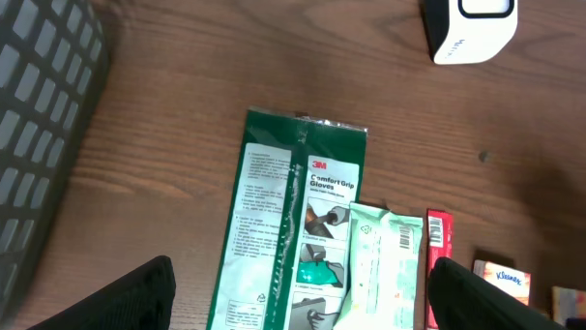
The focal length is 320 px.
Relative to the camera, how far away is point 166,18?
0.38 metres

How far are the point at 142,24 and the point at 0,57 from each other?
20.5 cm

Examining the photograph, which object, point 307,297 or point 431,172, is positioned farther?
point 431,172

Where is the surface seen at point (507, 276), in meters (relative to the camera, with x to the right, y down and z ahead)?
(0.225, 0.117, 0.322)

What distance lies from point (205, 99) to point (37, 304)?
25.7cm

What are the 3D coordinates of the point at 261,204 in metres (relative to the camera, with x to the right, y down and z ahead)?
(-0.032, 0.041, 0.327)

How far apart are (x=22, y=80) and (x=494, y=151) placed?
0.47 metres

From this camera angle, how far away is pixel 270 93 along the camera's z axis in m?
0.37

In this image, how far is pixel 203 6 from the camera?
388mm

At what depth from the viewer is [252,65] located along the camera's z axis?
0.38 metres

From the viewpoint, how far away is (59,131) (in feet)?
0.90

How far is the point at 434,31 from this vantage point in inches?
15.26

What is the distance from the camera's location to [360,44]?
399mm

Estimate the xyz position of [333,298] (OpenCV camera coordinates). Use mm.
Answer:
(40, 133, 313)

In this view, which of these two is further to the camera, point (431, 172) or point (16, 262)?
point (431, 172)

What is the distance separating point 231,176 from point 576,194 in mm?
427

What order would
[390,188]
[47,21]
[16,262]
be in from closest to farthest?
[47,21] → [16,262] → [390,188]

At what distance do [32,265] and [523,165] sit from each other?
0.55m

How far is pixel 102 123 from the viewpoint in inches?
13.43

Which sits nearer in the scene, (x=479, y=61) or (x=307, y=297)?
(x=307, y=297)

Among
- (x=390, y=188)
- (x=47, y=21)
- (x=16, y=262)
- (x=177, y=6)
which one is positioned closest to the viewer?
(x=47, y=21)

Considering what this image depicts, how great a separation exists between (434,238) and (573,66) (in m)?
0.34

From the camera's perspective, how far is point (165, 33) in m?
0.37
